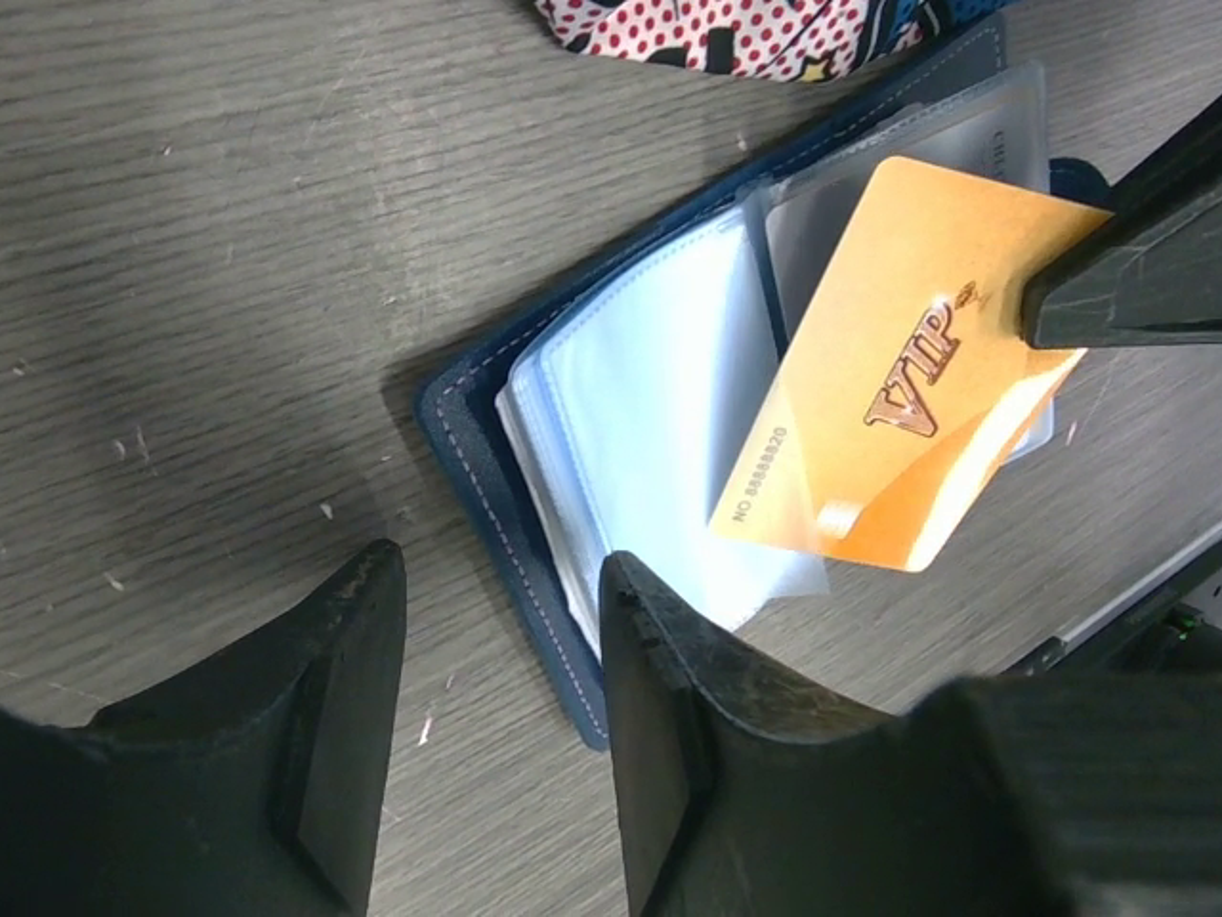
> How much length does the gold card have?
8.2 cm
> camera to the gold card distance pls
16.0 cm
